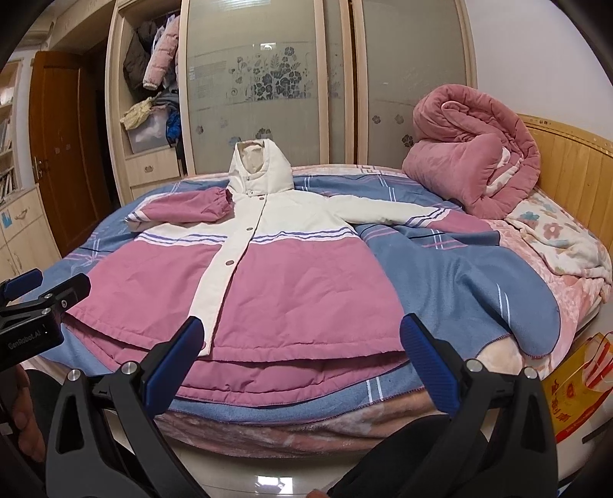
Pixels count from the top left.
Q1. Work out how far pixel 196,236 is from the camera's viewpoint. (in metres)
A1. about 0.498 metres

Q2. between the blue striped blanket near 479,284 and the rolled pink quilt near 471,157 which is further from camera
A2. the rolled pink quilt

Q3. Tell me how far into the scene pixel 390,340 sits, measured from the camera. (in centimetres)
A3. about 25.0 centimetres

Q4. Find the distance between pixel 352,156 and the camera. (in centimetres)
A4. about 128.0 centimetres

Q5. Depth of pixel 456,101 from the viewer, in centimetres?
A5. about 66.4 centimetres

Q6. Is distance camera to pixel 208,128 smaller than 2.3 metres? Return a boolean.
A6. true

